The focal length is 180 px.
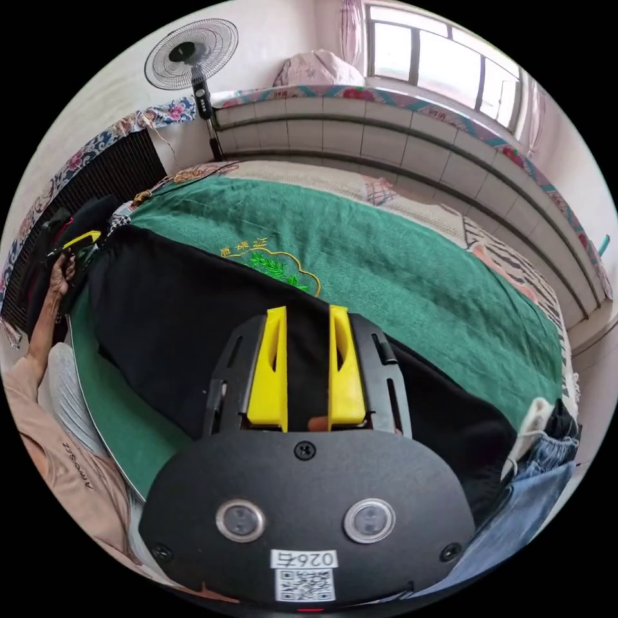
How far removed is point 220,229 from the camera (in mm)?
525

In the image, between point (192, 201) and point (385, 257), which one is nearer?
point (385, 257)

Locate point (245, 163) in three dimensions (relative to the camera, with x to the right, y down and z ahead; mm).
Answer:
(-391, -881, 820)

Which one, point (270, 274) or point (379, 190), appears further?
point (379, 190)

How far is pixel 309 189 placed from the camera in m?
0.55

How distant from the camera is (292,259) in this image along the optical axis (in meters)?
0.43

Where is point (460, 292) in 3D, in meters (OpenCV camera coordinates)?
(0.367, -0.050, 0.356)

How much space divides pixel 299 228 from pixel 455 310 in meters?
0.45

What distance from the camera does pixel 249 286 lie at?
37.5 cm

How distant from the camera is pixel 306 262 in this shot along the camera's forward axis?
0.42 m

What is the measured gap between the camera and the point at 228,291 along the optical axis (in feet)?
1.24

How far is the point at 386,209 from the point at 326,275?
1.226 feet

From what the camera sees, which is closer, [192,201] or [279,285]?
[279,285]

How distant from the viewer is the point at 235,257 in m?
0.45

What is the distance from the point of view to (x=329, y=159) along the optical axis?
108.7 cm

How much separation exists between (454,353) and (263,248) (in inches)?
20.45

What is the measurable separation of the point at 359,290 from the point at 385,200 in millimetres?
440

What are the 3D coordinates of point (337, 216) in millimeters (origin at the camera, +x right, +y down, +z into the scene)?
(73, -275, 475)

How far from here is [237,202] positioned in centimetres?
56.0

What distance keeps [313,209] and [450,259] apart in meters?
0.42

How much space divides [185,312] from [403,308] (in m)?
0.48
